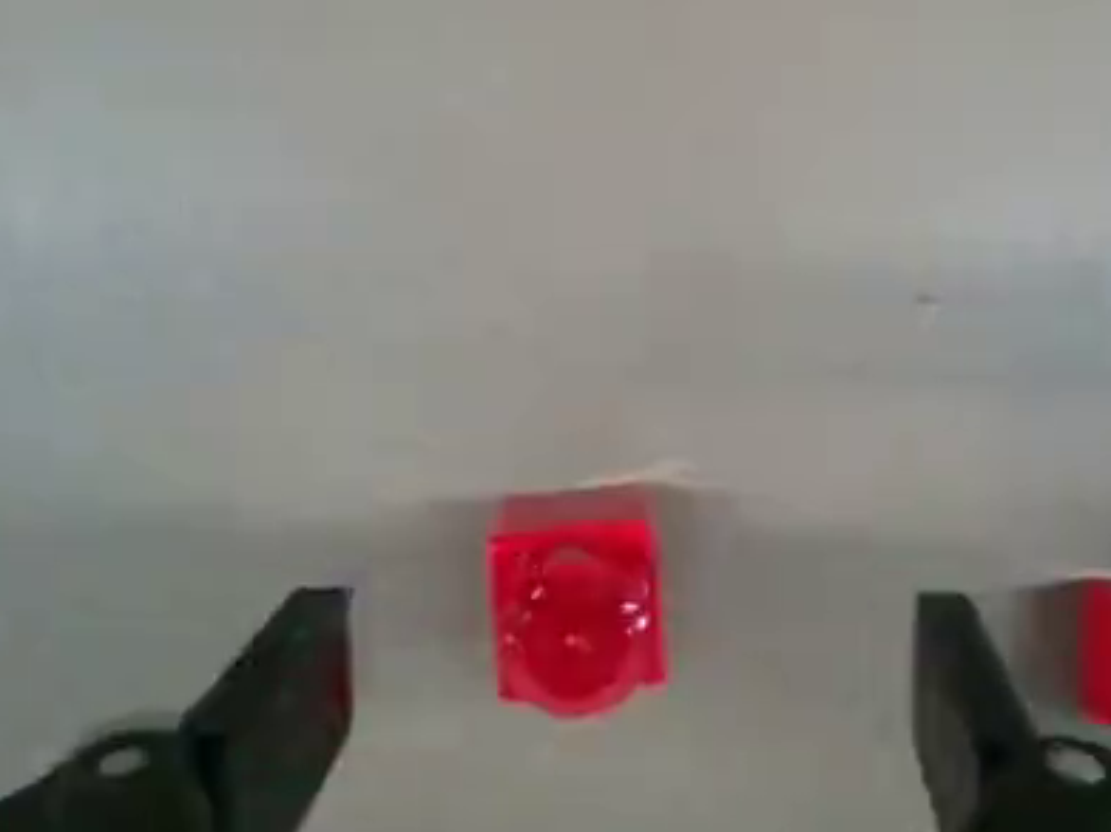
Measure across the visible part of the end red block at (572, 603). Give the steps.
Physical span ≈ 3.2 cm
Endpoints: (487, 613), (662, 594)
Span in the image = sqrt((662 - 487)^2 + (613 - 594)^2) = 176 px
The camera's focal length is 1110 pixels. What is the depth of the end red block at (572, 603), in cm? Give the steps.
Distance from the camera = focal length * physical span / span in the image = 1110 * 3.2 / 176 = 20.2 cm
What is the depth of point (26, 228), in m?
0.23
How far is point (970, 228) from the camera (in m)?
0.25
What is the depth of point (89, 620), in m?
0.23
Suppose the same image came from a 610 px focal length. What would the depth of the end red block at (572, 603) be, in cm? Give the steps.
Distance from the camera = focal length * physical span / span in the image = 610 * 3.2 / 176 = 11.1 cm
